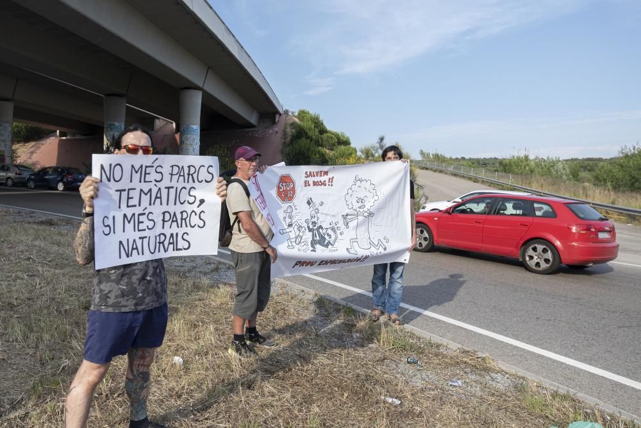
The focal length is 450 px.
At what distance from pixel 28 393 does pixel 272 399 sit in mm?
1771

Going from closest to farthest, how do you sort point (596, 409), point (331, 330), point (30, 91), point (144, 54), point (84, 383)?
1. point (84, 383)
2. point (596, 409)
3. point (331, 330)
4. point (144, 54)
5. point (30, 91)

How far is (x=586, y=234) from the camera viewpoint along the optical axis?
886cm

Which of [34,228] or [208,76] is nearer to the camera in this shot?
[34,228]

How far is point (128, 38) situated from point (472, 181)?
3487 centimetres

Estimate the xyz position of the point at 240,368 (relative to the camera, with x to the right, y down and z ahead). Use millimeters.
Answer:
(-681, 1313, 3867)

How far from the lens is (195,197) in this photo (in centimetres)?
330

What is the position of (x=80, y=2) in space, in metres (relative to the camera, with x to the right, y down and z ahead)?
(-7.12, -6.26, 13.45)

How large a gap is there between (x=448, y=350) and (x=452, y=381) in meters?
0.73

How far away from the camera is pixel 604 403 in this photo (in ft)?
11.5

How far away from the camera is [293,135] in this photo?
35.1 meters

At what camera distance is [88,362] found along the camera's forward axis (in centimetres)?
251

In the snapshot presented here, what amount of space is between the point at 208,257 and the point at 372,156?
109 ft

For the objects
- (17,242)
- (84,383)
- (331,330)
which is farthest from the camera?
(17,242)

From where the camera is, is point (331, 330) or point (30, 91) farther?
point (30, 91)

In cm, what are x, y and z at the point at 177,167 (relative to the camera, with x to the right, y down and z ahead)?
(-100, -32, 317)

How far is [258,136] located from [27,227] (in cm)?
2658

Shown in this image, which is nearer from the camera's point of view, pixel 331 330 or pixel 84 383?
pixel 84 383

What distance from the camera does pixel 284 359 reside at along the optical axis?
163 inches

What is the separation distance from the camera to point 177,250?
3137 millimetres

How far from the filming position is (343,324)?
204 inches

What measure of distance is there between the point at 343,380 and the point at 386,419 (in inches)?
26.2

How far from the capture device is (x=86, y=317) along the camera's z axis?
16.0ft
